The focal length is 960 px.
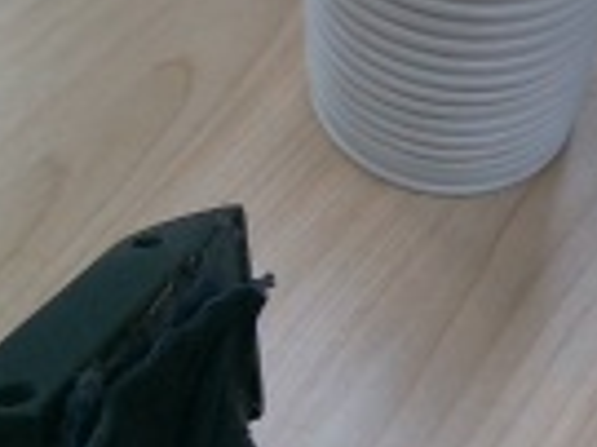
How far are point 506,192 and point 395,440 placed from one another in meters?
0.07

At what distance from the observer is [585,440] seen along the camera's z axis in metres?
0.21

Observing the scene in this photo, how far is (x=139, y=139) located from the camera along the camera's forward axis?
0.26 m

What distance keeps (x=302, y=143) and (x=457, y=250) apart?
0.05m

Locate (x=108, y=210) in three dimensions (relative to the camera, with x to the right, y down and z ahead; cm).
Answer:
(-4.3, -0.3, 24.8)

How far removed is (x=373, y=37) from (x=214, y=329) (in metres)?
0.13

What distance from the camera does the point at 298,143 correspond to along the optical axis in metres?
0.26

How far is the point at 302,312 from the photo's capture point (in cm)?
23.0

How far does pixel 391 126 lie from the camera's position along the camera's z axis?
228 mm

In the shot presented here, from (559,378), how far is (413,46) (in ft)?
0.27

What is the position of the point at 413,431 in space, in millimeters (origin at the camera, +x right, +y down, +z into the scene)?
(26, 46, 213)

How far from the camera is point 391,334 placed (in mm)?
225

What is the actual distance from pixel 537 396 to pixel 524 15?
0.281 ft

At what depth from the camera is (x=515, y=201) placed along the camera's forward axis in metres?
0.24

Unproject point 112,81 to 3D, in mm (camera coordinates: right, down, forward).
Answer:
(-45, -36, 268)

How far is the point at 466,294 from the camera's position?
229mm

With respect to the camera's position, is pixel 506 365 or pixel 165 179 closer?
pixel 506 365

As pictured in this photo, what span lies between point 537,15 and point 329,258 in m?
0.08

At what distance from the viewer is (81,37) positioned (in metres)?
0.28
